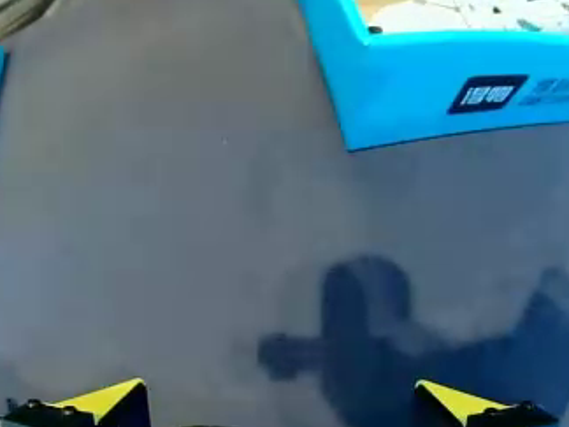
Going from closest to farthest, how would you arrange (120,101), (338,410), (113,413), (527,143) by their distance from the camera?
(113,413) < (338,410) < (527,143) < (120,101)

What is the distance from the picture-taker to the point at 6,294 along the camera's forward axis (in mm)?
305

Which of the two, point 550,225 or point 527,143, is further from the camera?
point 527,143

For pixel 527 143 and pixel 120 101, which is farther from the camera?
pixel 120 101

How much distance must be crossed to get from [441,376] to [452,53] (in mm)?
236

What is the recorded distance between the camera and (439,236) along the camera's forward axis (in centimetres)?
28.4

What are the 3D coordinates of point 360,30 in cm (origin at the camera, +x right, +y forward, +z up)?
(4.0, 17.6, 9.7)

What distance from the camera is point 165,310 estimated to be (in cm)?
28.8

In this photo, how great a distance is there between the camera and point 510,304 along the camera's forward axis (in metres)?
0.265

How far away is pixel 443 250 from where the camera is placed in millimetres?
281

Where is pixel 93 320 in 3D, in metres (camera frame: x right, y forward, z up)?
(-0.172, 0.291, -0.093)

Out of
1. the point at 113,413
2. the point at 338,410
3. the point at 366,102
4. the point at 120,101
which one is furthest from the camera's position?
the point at 120,101

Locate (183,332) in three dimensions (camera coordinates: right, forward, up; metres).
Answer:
(-0.083, 0.282, -0.096)

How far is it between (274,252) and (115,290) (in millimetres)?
146

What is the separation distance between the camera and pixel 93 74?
1.172ft

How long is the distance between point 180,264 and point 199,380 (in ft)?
0.319

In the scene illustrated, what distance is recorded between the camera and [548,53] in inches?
7.10

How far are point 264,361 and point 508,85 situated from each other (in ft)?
0.920

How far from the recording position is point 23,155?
0.342m

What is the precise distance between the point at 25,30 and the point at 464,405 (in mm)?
630

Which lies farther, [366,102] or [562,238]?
[562,238]

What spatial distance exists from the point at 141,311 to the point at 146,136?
6.37 inches

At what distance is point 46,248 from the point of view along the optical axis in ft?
1.023
